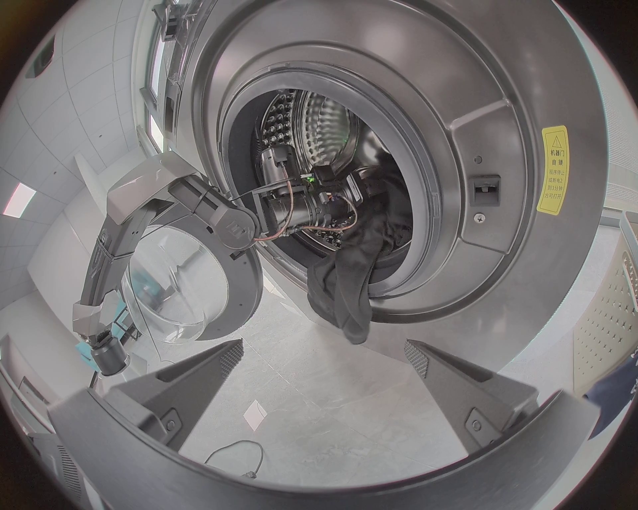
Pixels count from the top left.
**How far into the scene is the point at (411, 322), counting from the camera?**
Close to 9.3 inches.

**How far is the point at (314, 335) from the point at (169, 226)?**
I get 22.5 inches.

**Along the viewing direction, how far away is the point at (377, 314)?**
Estimated at 11.4 inches.

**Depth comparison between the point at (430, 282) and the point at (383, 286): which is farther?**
It's the point at (383, 286).

